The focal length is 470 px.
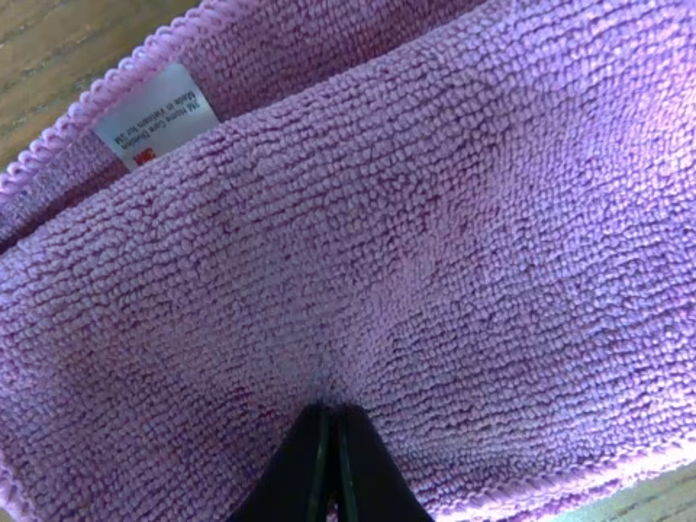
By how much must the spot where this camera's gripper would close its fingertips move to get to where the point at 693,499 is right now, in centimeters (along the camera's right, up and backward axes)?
(7.6, -1.5, -0.4)

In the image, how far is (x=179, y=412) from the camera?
88 mm

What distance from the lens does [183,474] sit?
0.288 feet

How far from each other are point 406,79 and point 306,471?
6.5 centimetres

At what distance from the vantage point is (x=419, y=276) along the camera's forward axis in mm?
87

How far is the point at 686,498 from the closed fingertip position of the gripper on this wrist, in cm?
7.6

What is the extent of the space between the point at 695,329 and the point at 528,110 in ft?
0.171

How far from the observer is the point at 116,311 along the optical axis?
3.24 inches

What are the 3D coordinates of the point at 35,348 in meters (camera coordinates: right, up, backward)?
(-0.056, -0.016, -0.081)

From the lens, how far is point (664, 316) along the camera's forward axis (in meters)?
0.090

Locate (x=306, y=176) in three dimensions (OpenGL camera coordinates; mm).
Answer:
(-7, 15, -81)

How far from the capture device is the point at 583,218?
0.293 ft

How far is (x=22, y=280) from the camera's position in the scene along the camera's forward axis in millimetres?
80

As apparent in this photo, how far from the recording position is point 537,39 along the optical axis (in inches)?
3.10

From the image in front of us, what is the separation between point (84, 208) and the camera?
82mm

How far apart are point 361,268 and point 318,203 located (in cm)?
1.4

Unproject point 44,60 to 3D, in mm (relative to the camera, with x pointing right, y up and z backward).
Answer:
(-60, 40, -90)

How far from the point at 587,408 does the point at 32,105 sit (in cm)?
12.3

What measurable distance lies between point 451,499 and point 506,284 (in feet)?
0.140

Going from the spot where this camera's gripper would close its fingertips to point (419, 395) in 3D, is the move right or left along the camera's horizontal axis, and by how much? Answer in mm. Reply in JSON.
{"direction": "right", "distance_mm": 18}

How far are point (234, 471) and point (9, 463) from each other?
0.040m
